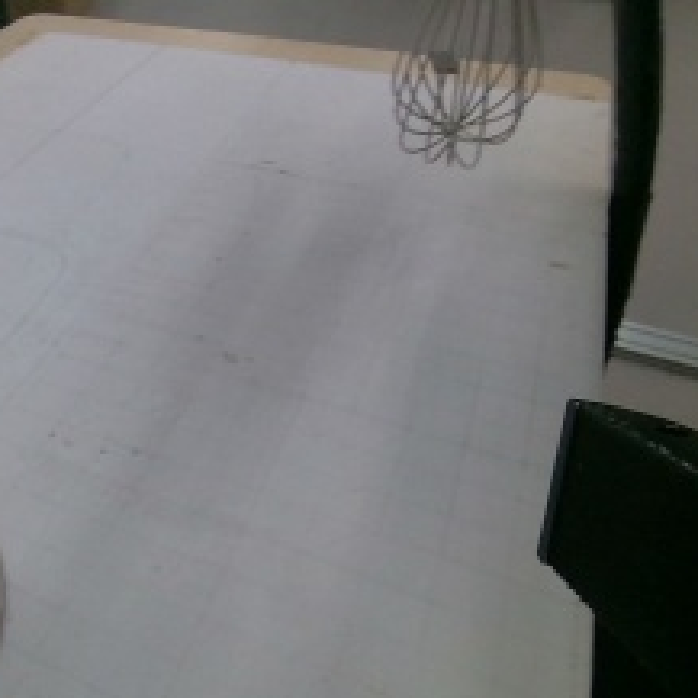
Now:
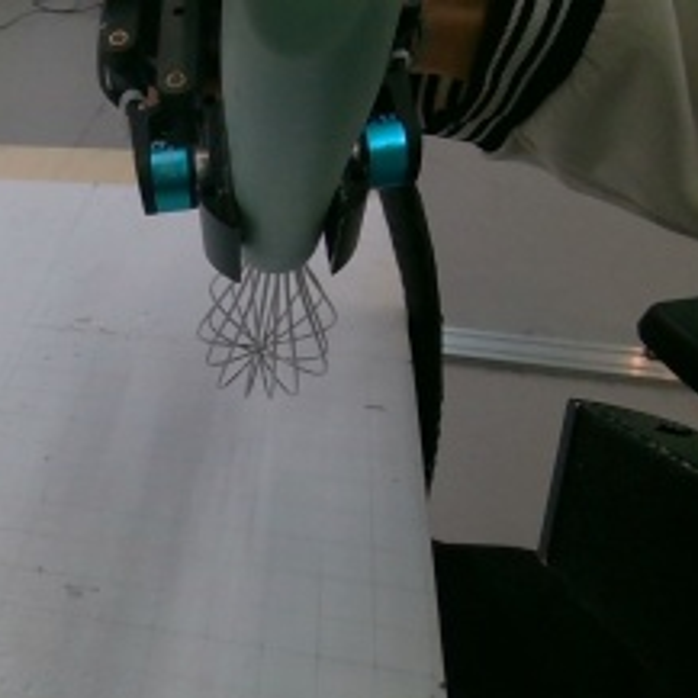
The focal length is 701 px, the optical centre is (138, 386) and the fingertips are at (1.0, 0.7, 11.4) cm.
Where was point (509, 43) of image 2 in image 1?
out of view
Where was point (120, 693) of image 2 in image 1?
[264, 437]
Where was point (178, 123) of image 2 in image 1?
out of view
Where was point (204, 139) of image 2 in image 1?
out of view
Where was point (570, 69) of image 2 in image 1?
out of view
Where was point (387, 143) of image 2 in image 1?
out of view
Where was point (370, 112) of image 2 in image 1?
out of view
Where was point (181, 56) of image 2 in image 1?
out of view
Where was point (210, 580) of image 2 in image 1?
[364, 370]
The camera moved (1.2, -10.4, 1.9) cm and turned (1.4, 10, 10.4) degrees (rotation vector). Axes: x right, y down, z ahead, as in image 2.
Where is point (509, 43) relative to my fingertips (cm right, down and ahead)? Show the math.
In image 1: out of view, so can't triangulate
Depth ≈ 27.0 cm
Right of the camera ≈ 14.5 cm
Down from the camera ≈ -13.4 cm
From the fingertips = (right, down, depth) - fingertips = (14.5, -13.4, 27.0) - (1.0, 0.7, 11.4) = (13.5, -14.1, 15.6) cm
Would closing now pinch that exact spot? no
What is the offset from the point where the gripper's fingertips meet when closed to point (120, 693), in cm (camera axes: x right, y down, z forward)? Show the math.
In image 1: (264, 437)
Lens distortion: small
Corrected for the turn = (264, 437) rotated by (-1.4, -10, -10.4) degrees = (150, 441)
Disparity in y = 441 - 693 = -252 px
Pixels from centre = 441 - 386 = 55 px
Depth = (focal length * move down - pixels from centre * move ahead) / disparity = (701 * (-10.4) - 55 * 1.9) / (-252) = (-7290.4 - 104.5) / (-252) = -7394.9 / (-252) = 29.3 cm
Right of the camera = (x - centre x) * depth / focal length = (120 - 138) * 29.3 / 701 = -0.8 cm
Down from the camera = (y - centre y) * depth / focal length = (693 - 386) * 29.3 / 701 = 12.8 cm
From the fingertips = (right, down, depth) - fingertips = (-0.8, 12.8, 29.3) - (1.0, 0.7, 11.4) = (-1.8, 12.1, 17.9) cm
Would closing now pinch that exact spot? no
